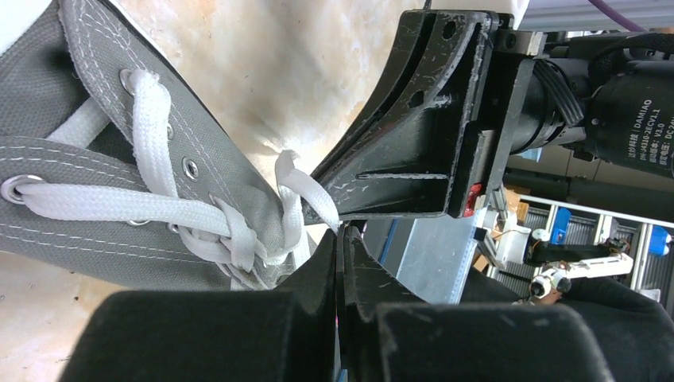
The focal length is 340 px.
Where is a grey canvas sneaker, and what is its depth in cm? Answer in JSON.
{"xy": [139, 203], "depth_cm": 10.1}
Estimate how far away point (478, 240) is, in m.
0.80
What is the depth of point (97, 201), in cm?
9.3
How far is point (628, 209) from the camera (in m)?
3.38
